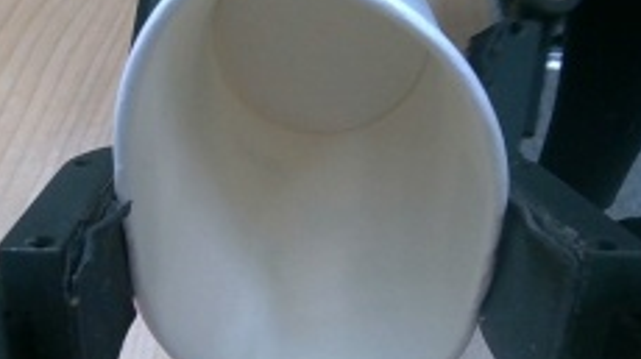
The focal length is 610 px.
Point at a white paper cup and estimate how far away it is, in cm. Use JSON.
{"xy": [310, 151], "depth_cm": 14.3}
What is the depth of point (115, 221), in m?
0.088
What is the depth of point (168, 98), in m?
0.101
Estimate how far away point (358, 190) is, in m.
0.128
